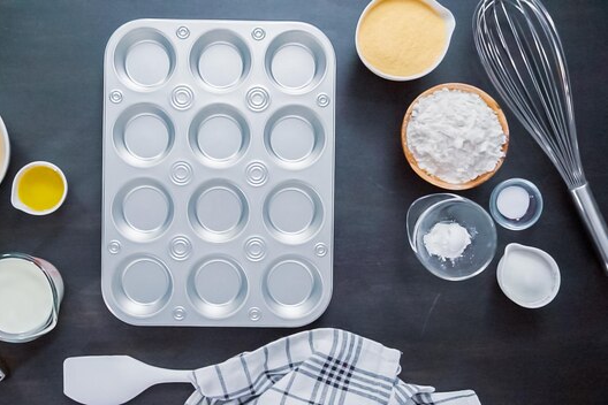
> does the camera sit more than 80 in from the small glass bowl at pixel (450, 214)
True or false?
False
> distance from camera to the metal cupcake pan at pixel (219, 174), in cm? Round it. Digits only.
111
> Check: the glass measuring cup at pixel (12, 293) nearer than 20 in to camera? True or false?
False
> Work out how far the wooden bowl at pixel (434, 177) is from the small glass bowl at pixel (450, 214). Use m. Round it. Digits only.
0.06
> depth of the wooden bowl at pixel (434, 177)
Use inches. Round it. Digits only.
44
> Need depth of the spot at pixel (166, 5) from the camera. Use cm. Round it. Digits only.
114
